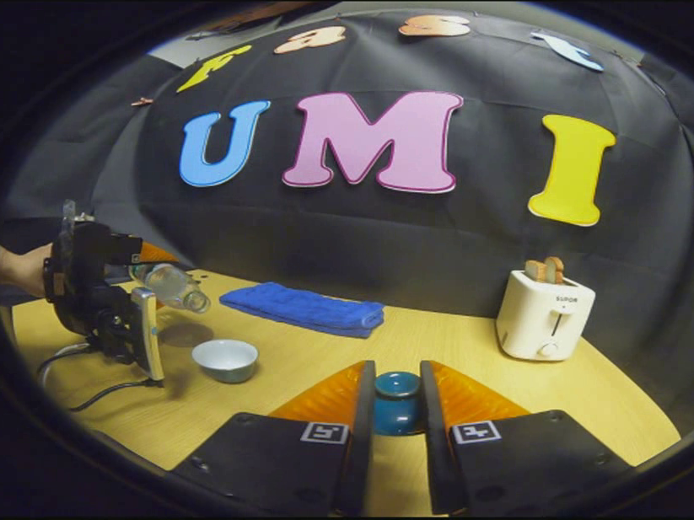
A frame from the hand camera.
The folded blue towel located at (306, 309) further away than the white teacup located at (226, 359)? Yes.
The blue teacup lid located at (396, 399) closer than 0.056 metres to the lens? No.
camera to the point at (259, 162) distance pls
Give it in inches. The depth is 22.2 inches.
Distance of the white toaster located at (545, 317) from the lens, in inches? About 10.7 inches from the camera.
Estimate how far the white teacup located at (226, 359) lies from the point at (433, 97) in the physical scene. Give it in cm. About 64.1 centimetres apart.
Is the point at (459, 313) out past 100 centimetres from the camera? No.
